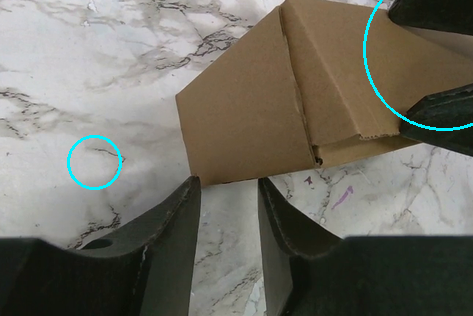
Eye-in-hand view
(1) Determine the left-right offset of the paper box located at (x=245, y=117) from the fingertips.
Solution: Right: 0.8 cm.
